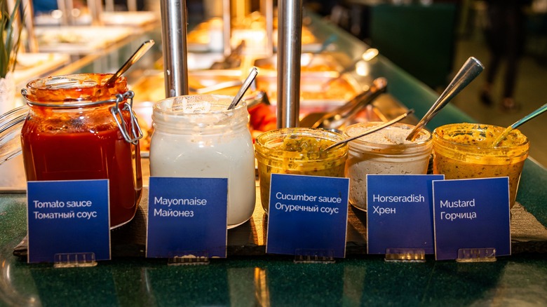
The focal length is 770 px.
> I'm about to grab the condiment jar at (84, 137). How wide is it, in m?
0.124 m
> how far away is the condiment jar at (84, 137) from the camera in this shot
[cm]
70.8 cm
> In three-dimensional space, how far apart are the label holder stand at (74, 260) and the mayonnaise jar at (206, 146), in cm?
16.2 cm
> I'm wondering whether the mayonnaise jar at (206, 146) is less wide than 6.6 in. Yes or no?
yes
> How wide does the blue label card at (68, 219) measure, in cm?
7.6 cm
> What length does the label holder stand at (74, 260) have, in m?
0.038 m
